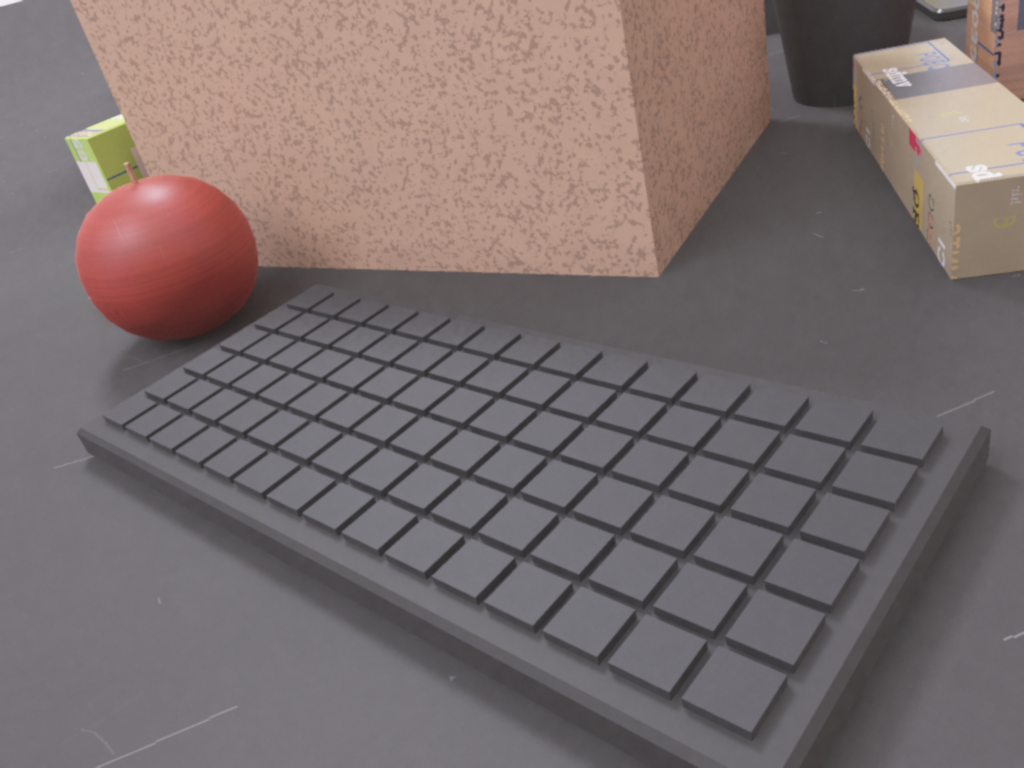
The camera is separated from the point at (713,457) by 10.0 inches.
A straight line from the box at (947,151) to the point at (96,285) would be 14.3 inches long.
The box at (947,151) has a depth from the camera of 13.3 inches.
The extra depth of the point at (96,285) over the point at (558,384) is 4.0 inches.
